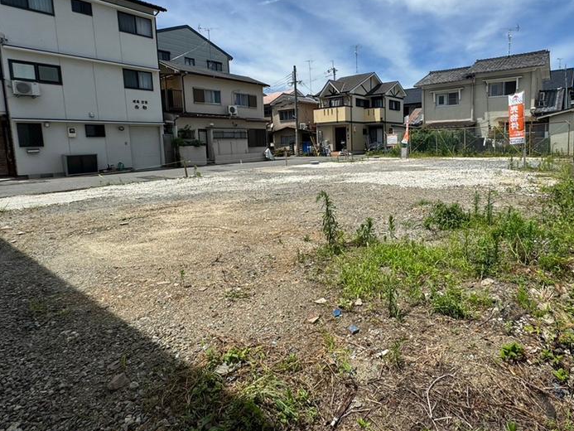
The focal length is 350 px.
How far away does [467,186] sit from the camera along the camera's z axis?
293 inches

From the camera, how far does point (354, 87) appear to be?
27207 mm

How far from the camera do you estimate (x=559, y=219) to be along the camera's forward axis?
4.07 m

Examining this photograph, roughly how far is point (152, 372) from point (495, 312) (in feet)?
6.96

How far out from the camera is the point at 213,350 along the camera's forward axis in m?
2.24

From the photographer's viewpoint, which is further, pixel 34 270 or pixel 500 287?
pixel 34 270

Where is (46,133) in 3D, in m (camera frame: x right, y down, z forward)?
(-10.13, -3.65, 16.44)

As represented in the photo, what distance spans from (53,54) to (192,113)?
7.47 metres

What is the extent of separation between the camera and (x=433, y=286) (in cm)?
265

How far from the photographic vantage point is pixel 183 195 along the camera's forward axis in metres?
8.44

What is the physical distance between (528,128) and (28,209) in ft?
64.2

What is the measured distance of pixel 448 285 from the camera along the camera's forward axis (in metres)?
2.68

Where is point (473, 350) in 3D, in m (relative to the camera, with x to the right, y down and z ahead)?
(1.06, 0.76, 1.96)

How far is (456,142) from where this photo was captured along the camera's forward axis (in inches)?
735

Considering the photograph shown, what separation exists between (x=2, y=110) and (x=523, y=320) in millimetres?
18759

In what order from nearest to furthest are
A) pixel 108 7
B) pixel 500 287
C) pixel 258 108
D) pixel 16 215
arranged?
1. pixel 500 287
2. pixel 16 215
3. pixel 108 7
4. pixel 258 108

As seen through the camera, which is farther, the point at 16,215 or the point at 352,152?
the point at 352,152

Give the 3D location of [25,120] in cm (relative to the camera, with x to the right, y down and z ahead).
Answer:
(-1048, -397, 1567)

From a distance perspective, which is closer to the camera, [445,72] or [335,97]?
[445,72]

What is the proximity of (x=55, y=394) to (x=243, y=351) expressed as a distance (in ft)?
3.01

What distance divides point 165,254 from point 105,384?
6.82 ft

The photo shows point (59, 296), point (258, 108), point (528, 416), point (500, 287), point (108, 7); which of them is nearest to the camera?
point (528, 416)

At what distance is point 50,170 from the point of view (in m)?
16.6
